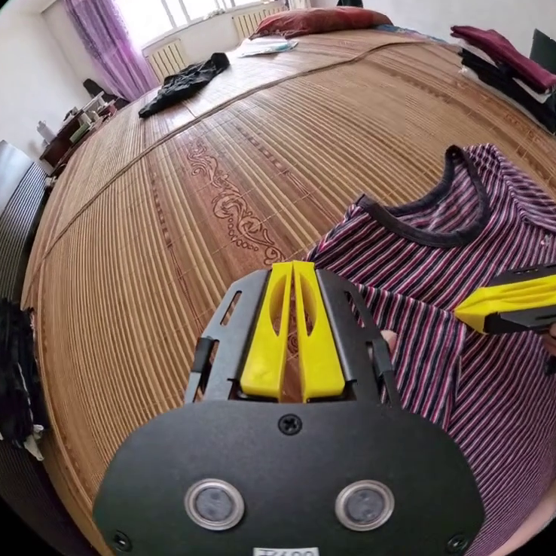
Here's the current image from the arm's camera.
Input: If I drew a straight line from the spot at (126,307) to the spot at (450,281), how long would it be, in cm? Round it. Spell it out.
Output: forty-six centimetres
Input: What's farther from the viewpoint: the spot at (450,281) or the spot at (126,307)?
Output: the spot at (126,307)
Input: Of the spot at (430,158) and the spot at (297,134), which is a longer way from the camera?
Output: the spot at (297,134)
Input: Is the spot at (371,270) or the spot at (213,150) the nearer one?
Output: the spot at (371,270)
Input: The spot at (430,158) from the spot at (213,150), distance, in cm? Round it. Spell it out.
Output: forty-one centimetres
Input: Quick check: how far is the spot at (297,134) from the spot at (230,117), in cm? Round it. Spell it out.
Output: twenty-one centimetres
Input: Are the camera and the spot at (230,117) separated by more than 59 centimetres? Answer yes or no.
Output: no
